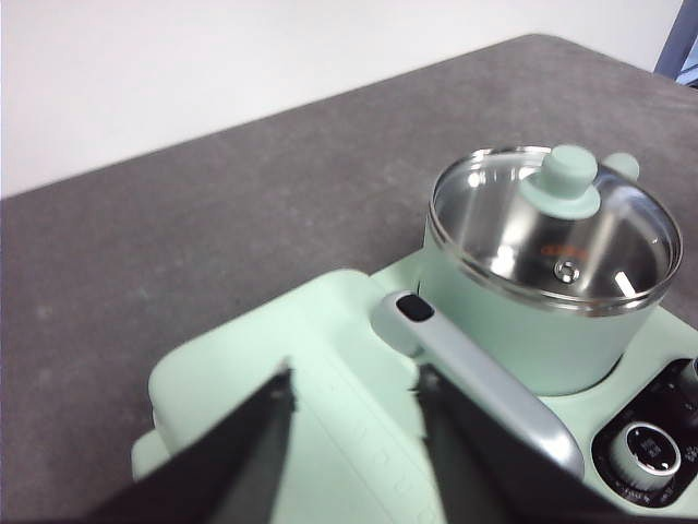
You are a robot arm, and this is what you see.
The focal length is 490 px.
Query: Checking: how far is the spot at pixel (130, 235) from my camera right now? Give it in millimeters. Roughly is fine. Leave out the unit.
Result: 514
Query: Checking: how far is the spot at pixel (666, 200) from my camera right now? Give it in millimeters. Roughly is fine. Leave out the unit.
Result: 589
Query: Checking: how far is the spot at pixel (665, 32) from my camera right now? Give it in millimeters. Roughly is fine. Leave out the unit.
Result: 1324
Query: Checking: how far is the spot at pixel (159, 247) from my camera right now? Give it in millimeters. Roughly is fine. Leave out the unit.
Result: 503
